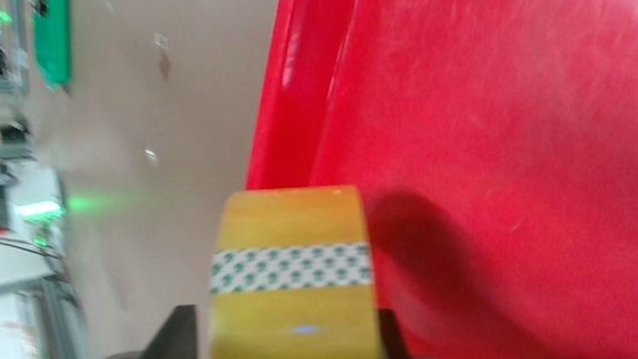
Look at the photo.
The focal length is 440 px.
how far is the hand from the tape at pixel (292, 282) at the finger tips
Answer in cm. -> approximately 4.1 centimeters
